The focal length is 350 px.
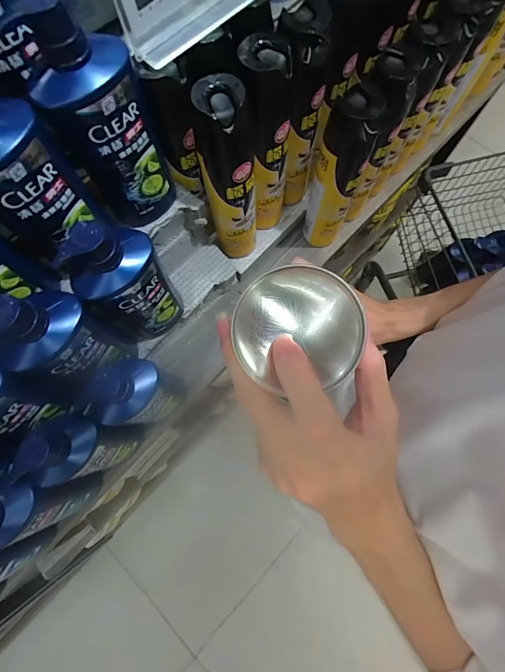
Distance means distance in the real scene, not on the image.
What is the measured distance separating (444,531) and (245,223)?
0.409m

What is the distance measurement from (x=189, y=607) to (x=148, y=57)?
63.15 inches

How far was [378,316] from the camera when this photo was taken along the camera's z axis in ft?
1.266

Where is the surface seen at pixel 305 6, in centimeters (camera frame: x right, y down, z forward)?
(5.6, -34.7, 34.9)

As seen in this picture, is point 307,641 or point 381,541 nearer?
point 381,541

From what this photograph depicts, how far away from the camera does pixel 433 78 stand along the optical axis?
41.6 cm

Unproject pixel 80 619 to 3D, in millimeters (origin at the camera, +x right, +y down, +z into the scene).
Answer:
(-662, 1083, 1391)

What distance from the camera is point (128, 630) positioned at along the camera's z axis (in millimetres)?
1442

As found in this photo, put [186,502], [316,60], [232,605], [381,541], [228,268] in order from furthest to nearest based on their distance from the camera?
[186,502] > [232,605] > [228,268] > [316,60] > [381,541]

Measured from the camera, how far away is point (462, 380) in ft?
0.872

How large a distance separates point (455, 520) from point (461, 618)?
2.51 inches

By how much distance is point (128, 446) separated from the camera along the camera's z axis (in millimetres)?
516

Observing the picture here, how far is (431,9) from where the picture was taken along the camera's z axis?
476 millimetres

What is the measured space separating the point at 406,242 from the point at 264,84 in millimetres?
823

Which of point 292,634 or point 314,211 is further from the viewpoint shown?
point 292,634

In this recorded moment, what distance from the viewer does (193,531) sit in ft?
4.882

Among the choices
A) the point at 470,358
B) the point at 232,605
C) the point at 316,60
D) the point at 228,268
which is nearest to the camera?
the point at 470,358

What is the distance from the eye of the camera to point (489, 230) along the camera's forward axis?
3.485ft

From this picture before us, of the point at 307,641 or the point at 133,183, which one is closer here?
the point at 133,183

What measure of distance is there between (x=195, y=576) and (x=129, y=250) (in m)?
1.454

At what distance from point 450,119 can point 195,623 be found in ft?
5.533

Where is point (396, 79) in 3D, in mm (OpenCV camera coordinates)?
(164, -292, 383)

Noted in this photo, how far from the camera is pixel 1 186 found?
270mm
